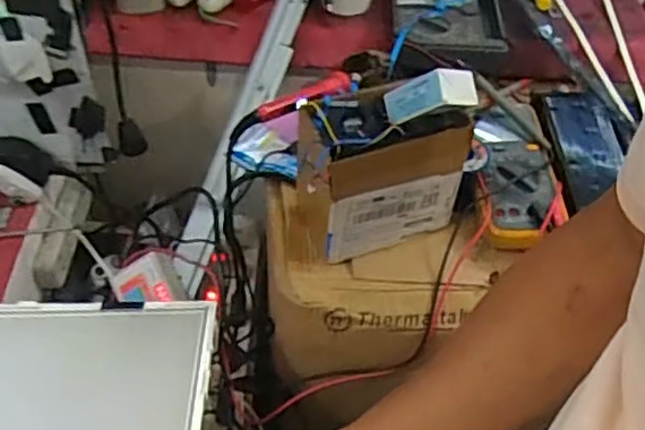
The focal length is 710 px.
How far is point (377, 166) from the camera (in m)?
0.59
